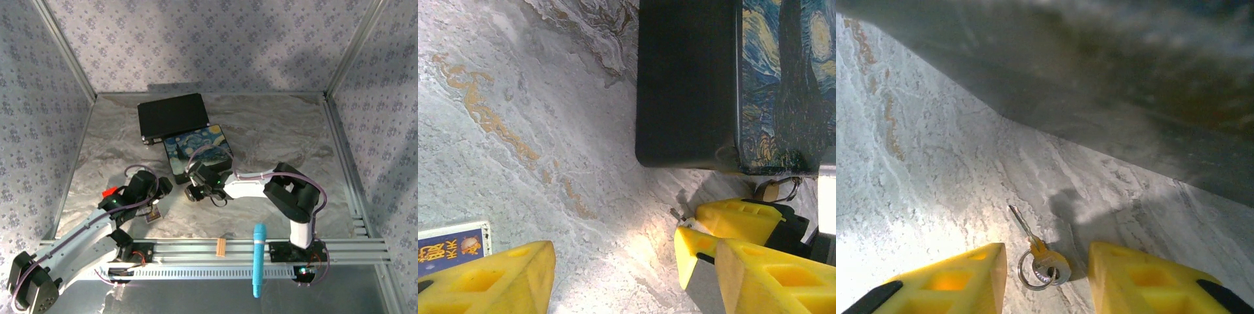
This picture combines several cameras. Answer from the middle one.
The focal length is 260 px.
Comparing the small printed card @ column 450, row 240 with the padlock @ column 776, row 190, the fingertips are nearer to the small printed card.
